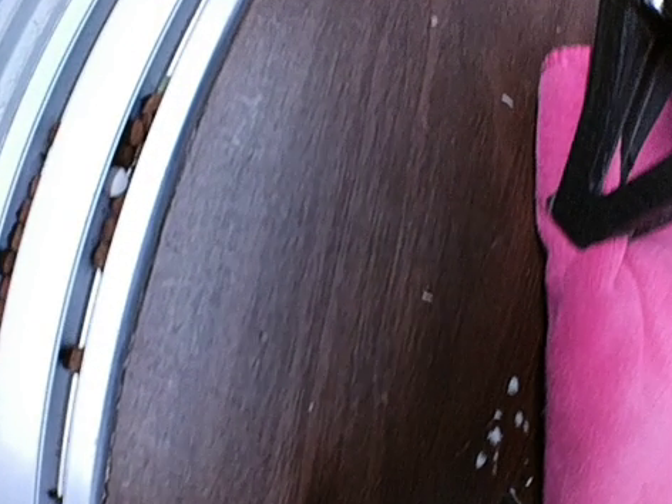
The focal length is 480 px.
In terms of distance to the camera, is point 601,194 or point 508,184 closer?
point 601,194

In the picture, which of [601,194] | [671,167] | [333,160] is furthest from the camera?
[333,160]

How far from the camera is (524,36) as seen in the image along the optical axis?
0.140 metres

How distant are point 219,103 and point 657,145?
13.1 centimetres

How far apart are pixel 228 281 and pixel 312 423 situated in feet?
0.142

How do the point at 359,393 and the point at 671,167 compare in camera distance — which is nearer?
the point at 671,167

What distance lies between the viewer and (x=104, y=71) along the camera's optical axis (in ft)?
0.427

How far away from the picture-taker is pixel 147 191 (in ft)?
0.417

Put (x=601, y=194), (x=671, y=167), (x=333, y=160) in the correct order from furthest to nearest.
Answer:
(x=333, y=160)
(x=601, y=194)
(x=671, y=167)

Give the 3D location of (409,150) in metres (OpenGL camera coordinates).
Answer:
(0.020, 0.029, -0.132)

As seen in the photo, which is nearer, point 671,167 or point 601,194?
point 671,167

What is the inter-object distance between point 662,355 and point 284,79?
13.3cm

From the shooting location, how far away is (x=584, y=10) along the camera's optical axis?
0.144 metres

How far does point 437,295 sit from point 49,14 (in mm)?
154

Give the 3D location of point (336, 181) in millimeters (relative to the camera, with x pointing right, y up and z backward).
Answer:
(0, 19, -130)

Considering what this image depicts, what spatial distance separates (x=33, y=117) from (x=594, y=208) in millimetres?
162

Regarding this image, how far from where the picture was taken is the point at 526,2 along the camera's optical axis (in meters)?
0.142

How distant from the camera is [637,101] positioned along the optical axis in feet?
0.349

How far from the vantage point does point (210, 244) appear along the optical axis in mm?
126

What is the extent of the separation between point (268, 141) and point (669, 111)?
12.8 centimetres

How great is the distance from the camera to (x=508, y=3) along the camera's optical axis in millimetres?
141

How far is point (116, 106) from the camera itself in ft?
0.424

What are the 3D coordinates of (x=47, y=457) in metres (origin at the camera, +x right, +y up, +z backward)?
(-0.086, -0.058, -0.116)
